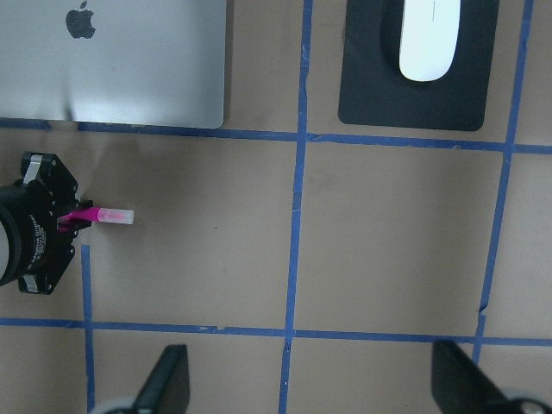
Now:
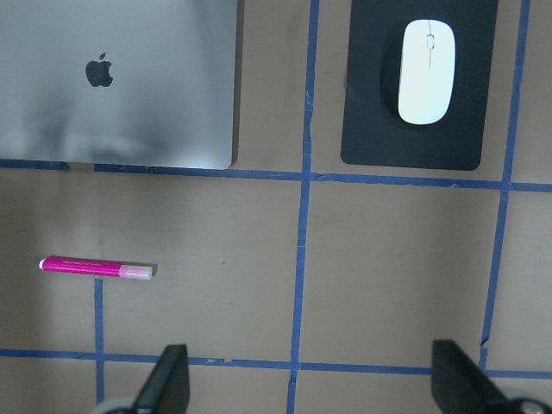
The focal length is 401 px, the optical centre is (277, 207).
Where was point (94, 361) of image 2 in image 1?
[83, 330]
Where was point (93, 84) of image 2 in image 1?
[74, 36]
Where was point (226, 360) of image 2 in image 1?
[219, 328]
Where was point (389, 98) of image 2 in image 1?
[389, 53]
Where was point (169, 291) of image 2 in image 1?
[159, 257]
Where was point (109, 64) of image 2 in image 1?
[90, 13]
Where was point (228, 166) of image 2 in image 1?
[220, 126]
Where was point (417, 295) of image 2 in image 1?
[415, 261]
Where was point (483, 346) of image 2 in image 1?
[481, 313]
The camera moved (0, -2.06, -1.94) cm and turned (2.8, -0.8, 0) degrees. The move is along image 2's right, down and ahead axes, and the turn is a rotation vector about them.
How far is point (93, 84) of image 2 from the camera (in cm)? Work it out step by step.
Match in image 1: (74, 36)
Lens distortion: small
Corrected for the turn = (74, 36) rotated by (-2.8, 0.8, 0) degrees = (85, 60)
Parallax in y = 60 - 84 = -24 px
Pixels from centre = 60 - 207 = -147 px
Depth = (focal length * move down - pixels from centre * move ahead) / parallax = (401 * (-2.06) - (-147) * (-1.94)) / (-24) = (-826.06 - 285.18) / (-24) = -1111.24 / (-24) = 46.3 cm
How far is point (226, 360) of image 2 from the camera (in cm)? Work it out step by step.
Match in image 1: (219, 328)
Lens distortion: small
Corrected for the turn = (219, 328) rotated by (-2.8, 0.8, 0) degrees = (224, 349)
Parallax in y = 349 - 360 = -11 px
Pixels from centre = 349 - 207 = 142 px
Depth = (focal length * move down - pixels from centre * move ahead) / parallax = (401 * (-2.06) - 142 * (-1.94)) / (-11) = (-826.06 - (-275.48)) / (-11) = -550.58 / (-11) = 50.1 cm
